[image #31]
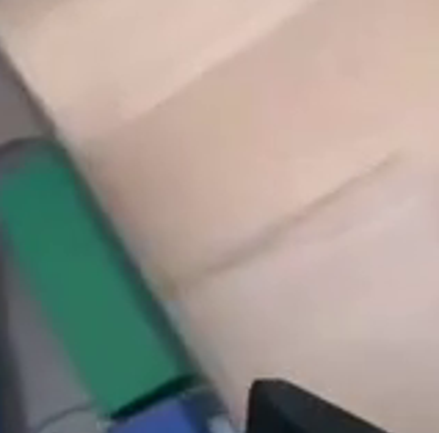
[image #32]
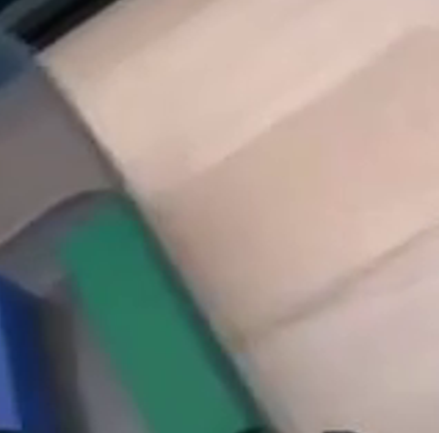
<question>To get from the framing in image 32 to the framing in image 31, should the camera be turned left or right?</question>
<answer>right</answer>
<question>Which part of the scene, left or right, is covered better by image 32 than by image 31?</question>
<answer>left</answer>
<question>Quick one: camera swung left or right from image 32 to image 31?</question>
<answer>right</answer>
